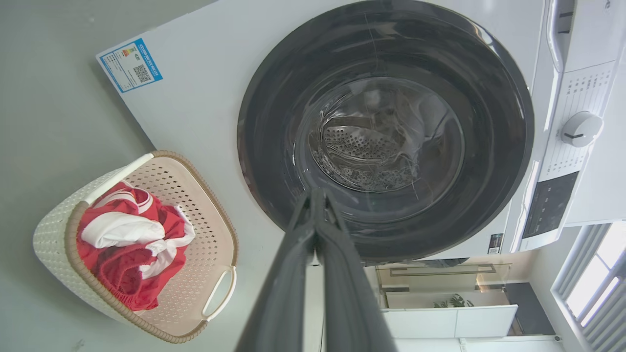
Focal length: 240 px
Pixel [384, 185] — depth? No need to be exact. ~0.51 m.
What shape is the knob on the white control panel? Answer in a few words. Round
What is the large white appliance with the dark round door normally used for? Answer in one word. Washing
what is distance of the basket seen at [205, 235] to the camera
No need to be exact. ~0.52 m.
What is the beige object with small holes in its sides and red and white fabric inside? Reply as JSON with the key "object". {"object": "laundry basket"}
